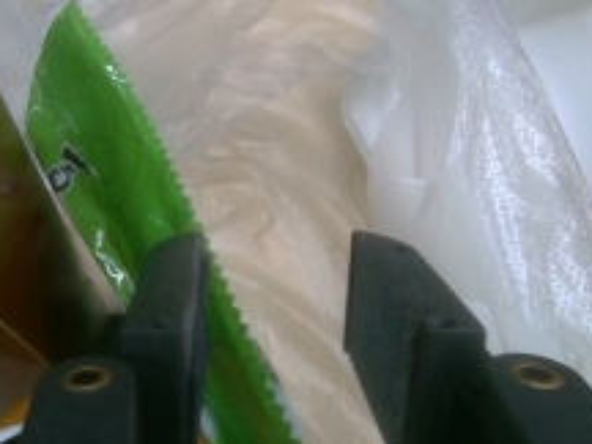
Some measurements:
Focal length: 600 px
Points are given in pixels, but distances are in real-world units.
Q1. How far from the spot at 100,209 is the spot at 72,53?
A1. about 0.036 m

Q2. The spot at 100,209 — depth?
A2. about 0.132 m

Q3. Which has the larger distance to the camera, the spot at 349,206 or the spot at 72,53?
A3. the spot at 349,206

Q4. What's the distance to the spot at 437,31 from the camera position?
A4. about 0.147 m

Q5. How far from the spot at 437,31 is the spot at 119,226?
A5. about 0.087 m

